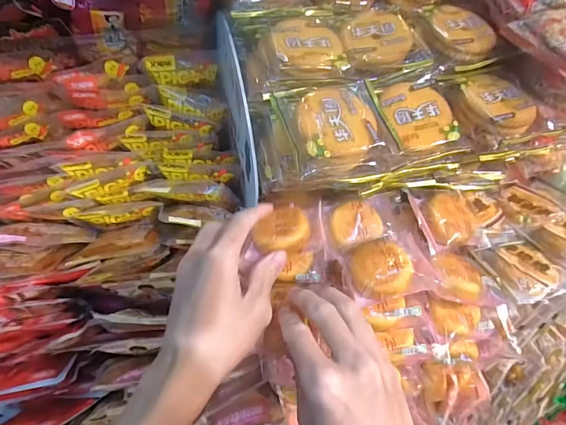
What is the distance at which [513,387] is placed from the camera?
17.75 inches

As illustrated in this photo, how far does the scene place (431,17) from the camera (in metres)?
0.38

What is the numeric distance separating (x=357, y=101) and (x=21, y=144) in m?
0.38

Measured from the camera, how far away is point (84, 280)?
39.0cm

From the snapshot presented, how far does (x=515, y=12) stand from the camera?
1.218 feet

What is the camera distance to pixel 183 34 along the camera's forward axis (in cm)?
46.3

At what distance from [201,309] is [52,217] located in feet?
0.78

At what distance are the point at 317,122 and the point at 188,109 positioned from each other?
21.9cm

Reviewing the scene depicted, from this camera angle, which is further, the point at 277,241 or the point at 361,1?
the point at 361,1

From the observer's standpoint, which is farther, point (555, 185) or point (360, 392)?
point (555, 185)

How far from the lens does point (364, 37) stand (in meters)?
0.37

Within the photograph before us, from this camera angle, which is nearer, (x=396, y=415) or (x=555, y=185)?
(x=396, y=415)

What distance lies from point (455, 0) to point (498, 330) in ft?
1.13

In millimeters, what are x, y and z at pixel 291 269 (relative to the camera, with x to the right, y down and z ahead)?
(8, 55, 385)

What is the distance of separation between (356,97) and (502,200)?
0.781 feet

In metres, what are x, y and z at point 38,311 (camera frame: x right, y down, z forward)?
(-0.242, 0.098, 0.396)

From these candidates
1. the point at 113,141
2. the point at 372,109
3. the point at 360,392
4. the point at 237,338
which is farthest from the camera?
the point at 113,141

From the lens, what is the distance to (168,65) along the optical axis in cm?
46.1

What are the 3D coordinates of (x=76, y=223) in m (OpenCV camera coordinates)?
(-0.224, 0.012, 0.432)

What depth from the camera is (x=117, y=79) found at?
18.57 inches

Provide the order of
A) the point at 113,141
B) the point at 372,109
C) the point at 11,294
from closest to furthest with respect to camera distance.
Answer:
the point at 372,109 < the point at 11,294 < the point at 113,141

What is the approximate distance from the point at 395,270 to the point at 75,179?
33.9 cm
